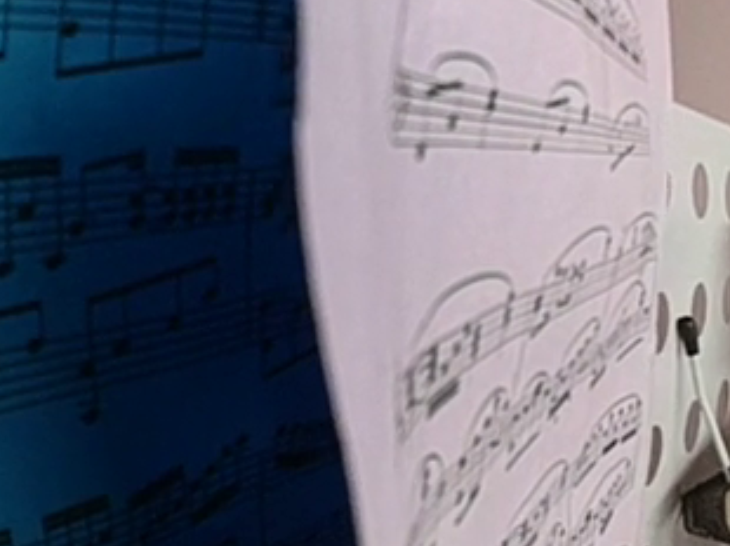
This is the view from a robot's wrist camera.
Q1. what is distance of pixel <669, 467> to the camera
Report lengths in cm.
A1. Somewhere near 23.4 cm.

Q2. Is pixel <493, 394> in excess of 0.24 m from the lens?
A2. No

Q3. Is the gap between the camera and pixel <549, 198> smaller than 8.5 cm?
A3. No

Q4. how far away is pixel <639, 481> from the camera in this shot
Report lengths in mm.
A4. Roughly 197 mm.

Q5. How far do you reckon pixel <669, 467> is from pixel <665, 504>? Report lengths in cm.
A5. roughly 1.2 cm

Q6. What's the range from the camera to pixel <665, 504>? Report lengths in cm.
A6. Somewhere near 23.2 cm.

